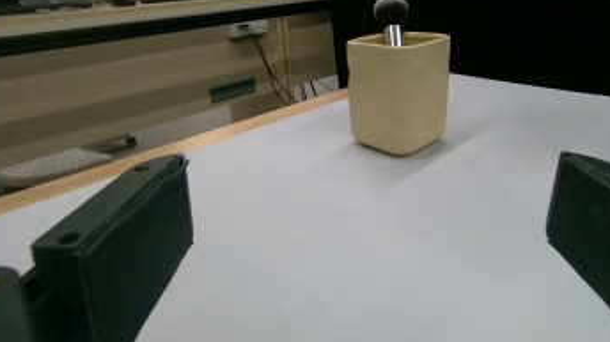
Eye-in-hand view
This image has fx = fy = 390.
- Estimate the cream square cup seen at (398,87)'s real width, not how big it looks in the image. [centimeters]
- Maybe 9.7 centimeters.
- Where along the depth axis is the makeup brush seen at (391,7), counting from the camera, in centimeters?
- Roughly 40.3 centimeters.
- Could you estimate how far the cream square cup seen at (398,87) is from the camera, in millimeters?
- Depth: 351 millimeters.
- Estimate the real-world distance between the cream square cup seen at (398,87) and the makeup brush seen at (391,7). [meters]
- Just about 0.105 meters.
